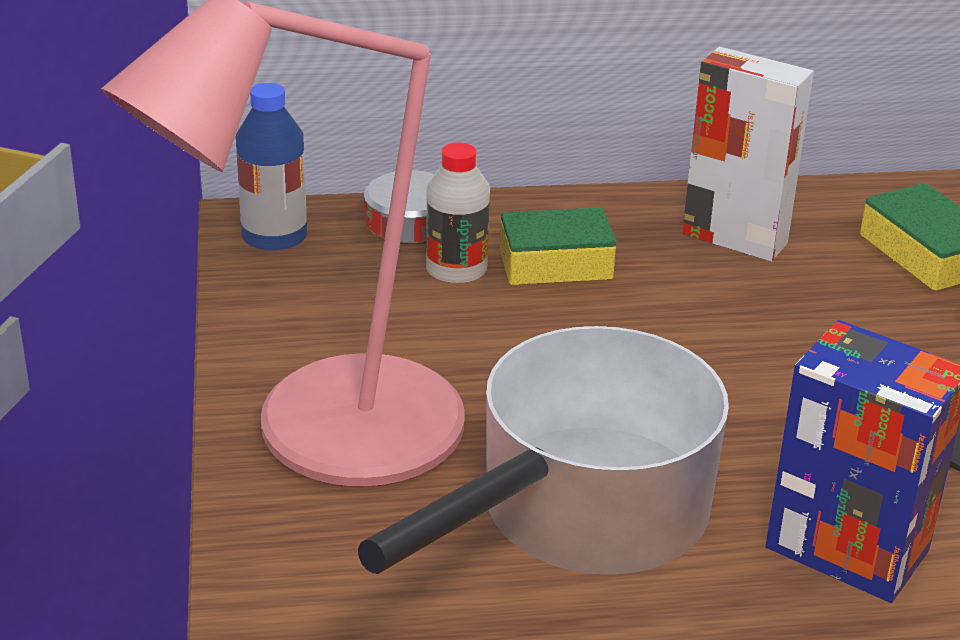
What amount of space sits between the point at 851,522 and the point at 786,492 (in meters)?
0.049

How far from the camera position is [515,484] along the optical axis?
107.7 centimetres

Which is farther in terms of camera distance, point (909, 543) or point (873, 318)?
point (873, 318)

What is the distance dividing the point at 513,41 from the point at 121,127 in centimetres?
153.2

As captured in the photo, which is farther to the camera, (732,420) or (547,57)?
(547,57)

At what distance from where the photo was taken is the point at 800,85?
1.405m

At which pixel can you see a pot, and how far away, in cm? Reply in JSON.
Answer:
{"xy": [594, 423], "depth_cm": 127.5}

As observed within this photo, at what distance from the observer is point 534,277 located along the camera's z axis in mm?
1449

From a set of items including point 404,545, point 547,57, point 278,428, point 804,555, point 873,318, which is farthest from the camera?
point 547,57

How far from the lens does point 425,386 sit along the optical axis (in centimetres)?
129.3

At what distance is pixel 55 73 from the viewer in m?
3.354

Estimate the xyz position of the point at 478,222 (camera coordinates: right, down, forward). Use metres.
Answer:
(-0.001, -0.084, 1.427)

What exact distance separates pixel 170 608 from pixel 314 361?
846mm

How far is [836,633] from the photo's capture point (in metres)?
1.103

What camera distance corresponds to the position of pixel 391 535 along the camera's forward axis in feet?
3.244

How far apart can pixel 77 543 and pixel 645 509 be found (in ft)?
4.118

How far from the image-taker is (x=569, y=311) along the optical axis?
1.420 metres

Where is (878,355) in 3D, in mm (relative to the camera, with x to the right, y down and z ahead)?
(264, 24, 1094)
